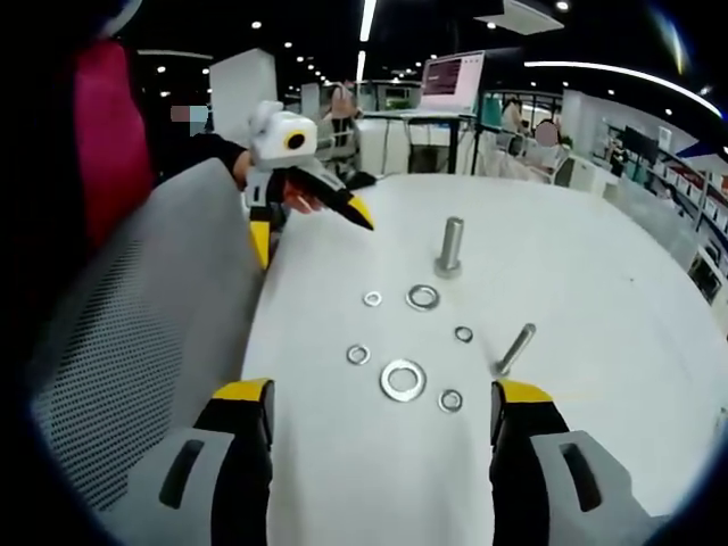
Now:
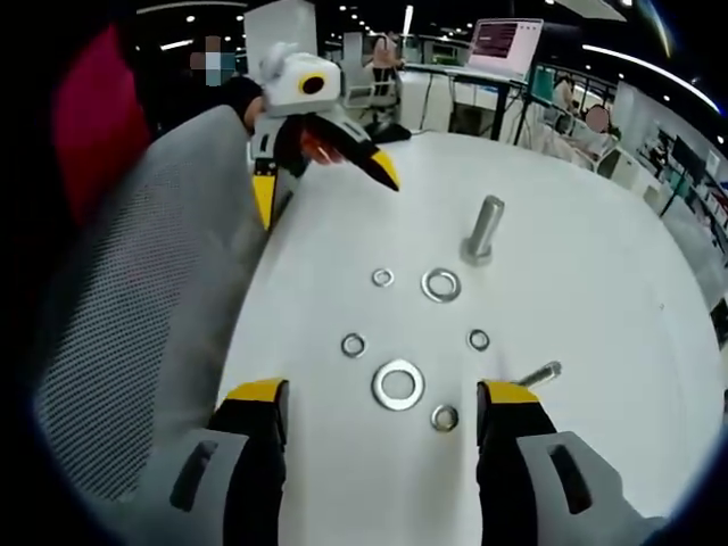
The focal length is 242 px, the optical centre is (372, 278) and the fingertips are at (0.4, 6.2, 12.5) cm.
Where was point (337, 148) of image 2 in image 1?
[317, 197]
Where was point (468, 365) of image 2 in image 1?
[458, 355]
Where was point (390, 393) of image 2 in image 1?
[397, 387]
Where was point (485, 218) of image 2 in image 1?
[450, 237]
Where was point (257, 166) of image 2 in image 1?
[252, 213]
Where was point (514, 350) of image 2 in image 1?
[496, 336]
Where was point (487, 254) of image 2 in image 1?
[457, 266]
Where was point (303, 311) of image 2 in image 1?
[306, 333]
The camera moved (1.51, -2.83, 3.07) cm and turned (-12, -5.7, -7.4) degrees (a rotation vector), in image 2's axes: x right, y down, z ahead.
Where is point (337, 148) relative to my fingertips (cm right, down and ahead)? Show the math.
Same point in image 1: (317, 197)
Lens distortion: too large to triangulate
Depth ≈ 24.9 cm
Right of the camera ≈ -4.0 cm
Down from the camera ≈ -15.1 cm
From the fingertips = (right, down, depth) − fingertips = (-4.0, -15.1, 24.9) − (0.4, 6.2, 12.5) = (-4.4, -21.3, 12.4) cm
Between the fingers? no
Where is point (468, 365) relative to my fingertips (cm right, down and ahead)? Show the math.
Same point in image 1: (458, 355)
Lens distortion: small
Corrected for the turn = (458, 355) rotated by (12, 5.7, 7.4) degrees = (474, 316)
Shift in y = 316 − 365 = -49 px
Pixels from centre = 316 − 278 = 38 px
Depth = (focal length × move down − pixels from centre × move ahead) / shift = (242 × (-2.83) − 38 × 3.07) / (-49) = (-684.86 − 116.66) / (-49) = -801.52 / (-49) = 16.4 cm
Right of the camera ≈ 7.2 cm
Down from the camera ≈ 6.6 cm
From the fingertips = (right, down, depth) − fingertips = (7.2, 6.6, 16.4) − (0.4, 6.2, 12.5) = (6.8, 0.4, 3.9) cm
Between the fingers? no
